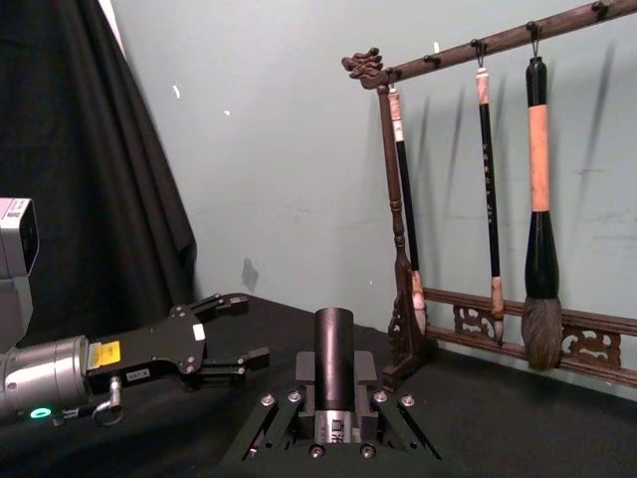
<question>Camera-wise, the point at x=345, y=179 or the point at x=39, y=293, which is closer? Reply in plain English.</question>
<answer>Between the point at x=345, y=179 and the point at x=39, y=293, the one closer to the camera is the point at x=345, y=179.</answer>
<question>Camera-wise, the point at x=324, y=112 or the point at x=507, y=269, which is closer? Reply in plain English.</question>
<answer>Between the point at x=324, y=112 and the point at x=507, y=269, the one closer to the camera is the point at x=507, y=269.</answer>
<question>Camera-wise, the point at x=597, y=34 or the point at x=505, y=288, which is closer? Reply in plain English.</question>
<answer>Between the point at x=597, y=34 and the point at x=505, y=288, the one closer to the camera is the point at x=597, y=34.</answer>
